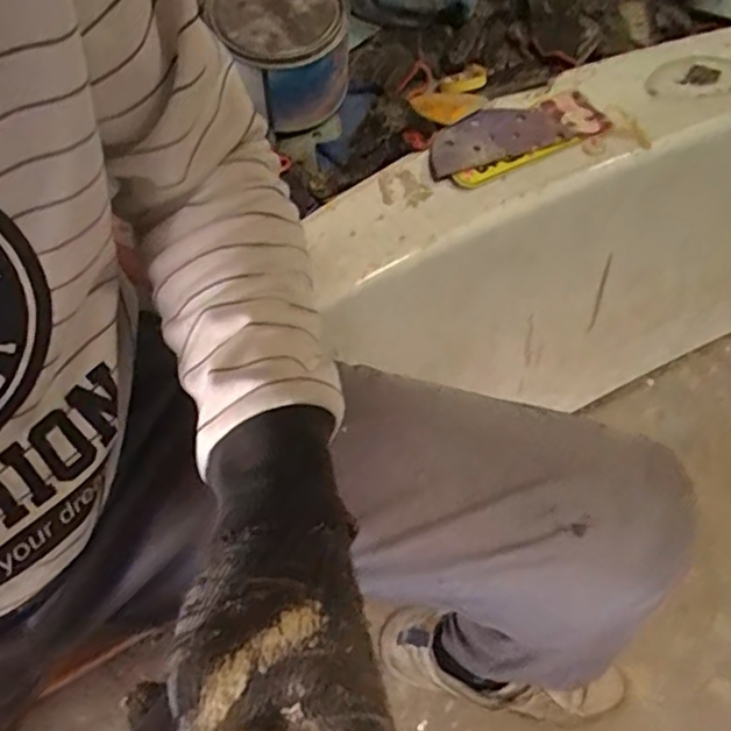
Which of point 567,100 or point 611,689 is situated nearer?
point 567,100

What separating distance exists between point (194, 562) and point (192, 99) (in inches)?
10.98

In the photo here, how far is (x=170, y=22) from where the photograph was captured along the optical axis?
0.278 meters

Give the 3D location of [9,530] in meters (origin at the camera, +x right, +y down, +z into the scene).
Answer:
(-0.178, 0.082, 0.334)

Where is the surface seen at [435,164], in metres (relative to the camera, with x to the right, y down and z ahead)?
(0.061, -0.174, 0.580)

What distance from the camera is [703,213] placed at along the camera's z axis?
63.9 centimetres

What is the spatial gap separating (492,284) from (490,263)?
0.081 feet

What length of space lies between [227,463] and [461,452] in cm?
15.8

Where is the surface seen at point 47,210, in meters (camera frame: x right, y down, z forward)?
(-0.132, -0.065, 0.278)

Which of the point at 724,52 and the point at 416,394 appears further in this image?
the point at 724,52

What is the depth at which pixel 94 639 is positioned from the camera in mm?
433

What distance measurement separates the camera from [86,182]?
0.279m

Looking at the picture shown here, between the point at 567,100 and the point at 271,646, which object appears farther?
the point at 567,100

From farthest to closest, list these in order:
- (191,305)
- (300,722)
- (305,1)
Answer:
(305,1), (191,305), (300,722)

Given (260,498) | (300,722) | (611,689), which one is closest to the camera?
(300,722)

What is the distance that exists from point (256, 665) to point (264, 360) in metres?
0.132

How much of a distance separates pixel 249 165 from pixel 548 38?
0.411 metres

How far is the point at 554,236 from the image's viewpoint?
2.010 feet

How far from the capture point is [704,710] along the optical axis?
76.3cm

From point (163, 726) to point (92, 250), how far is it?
0.663 ft

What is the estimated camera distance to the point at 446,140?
23.05 inches

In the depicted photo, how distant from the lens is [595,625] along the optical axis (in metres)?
0.395

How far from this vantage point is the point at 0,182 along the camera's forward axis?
0.258m
